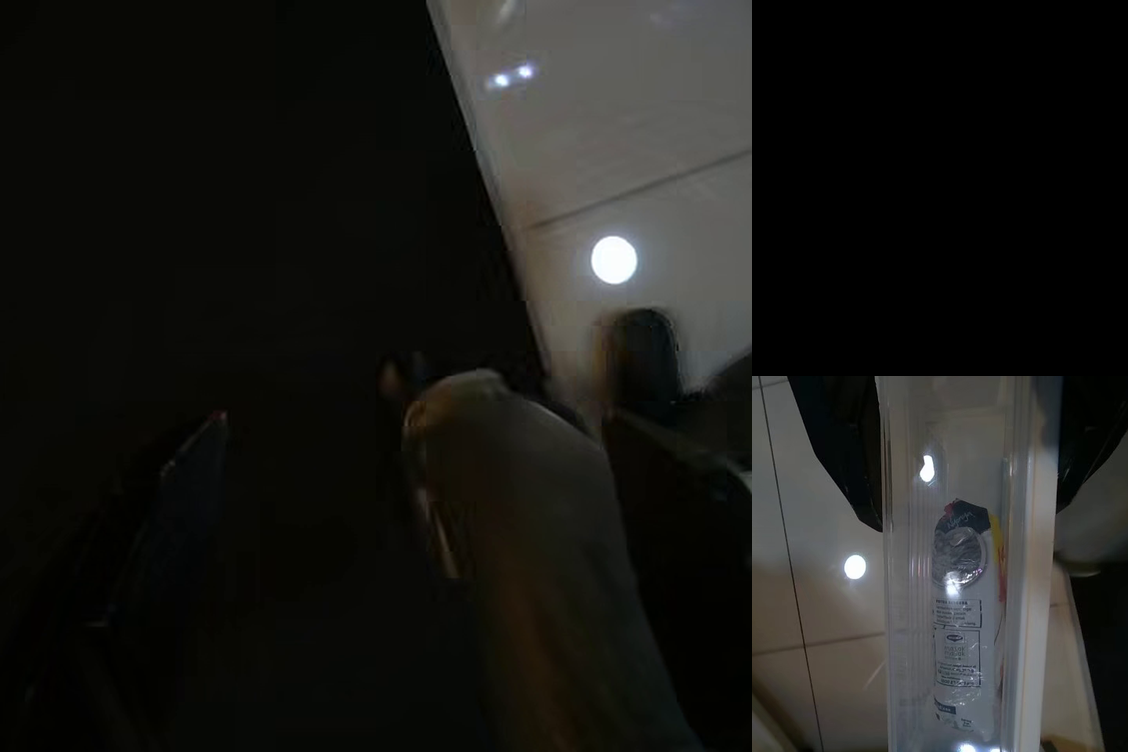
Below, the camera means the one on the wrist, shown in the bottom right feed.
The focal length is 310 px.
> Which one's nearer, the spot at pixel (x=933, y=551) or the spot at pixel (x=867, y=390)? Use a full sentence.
In this photo, of the spot at pixel (x=933, y=551) and the spot at pixel (x=867, y=390), the one closer to the camera is the spot at pixel (x=867, y=390).
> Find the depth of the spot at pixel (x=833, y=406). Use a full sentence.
From the lens, the spot at pixel (x=833, y=406) is about 2.6 inches away.
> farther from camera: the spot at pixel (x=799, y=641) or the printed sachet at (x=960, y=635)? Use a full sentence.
Of the spot at pixel (x=799, y=641) and the printed sachet at (x=960, y=635), the one farther from the camera is the spot at pixel (x=799, y=641).
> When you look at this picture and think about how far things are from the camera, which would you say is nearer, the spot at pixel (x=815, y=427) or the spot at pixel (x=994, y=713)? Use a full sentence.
Depth-wise, of the spot at pixel (x=815, y=427) and the spot at pixel (x=994, y=713), the nearer is the spot at pixel (x=815, y=427).
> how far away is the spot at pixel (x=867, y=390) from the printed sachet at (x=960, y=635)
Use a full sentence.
The printed sachet at (x=960, y=635) and the spot at pixel (x=867, y=390) sit about 3.8 inches from each other.
